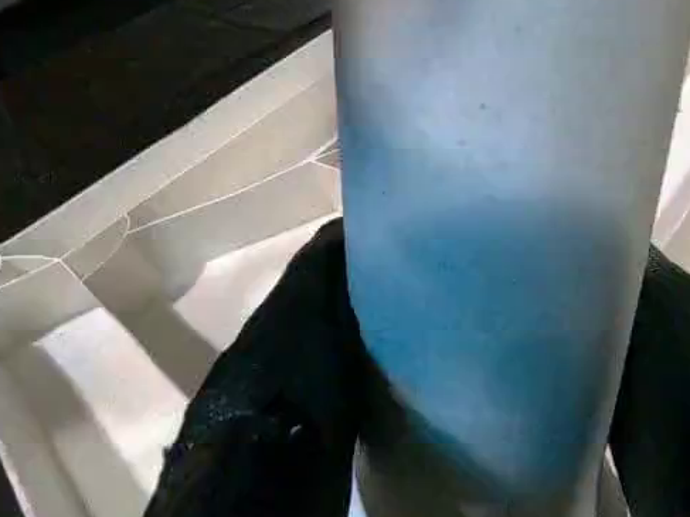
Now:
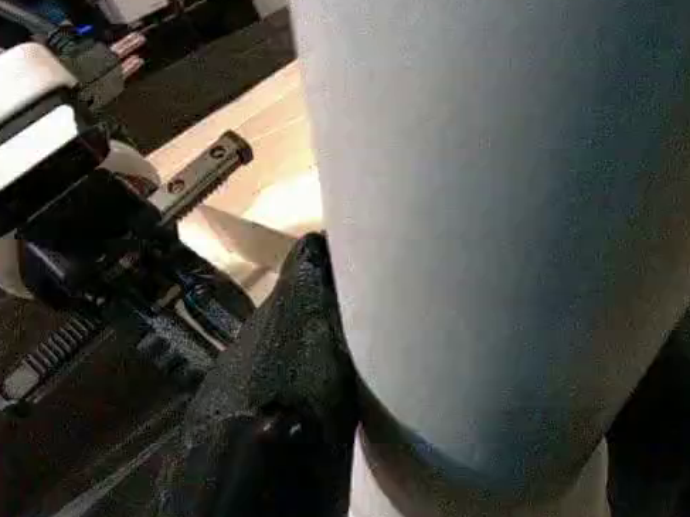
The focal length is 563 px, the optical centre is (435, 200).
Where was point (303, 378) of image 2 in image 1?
on the gripper
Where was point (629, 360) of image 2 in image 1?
on the gripper
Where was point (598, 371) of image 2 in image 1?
on the gripper
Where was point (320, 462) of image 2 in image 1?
on the gripper
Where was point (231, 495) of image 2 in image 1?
on the gripper
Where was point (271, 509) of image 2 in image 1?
on the gripper
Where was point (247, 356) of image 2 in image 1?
on the gripper
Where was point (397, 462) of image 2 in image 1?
on the gripper
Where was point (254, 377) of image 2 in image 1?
on the gripper
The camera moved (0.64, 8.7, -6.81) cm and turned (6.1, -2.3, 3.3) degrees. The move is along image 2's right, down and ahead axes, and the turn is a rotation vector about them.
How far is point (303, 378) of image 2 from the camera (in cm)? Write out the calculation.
Match in image 1: it moves with the camera, so can't triangulate
Estimated depth ≈ 7.0 cm
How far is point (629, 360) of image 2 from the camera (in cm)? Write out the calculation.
Match in image 1: it moves with the camera, so can't triangulate
Estimated depth ≈ 6.5 cm
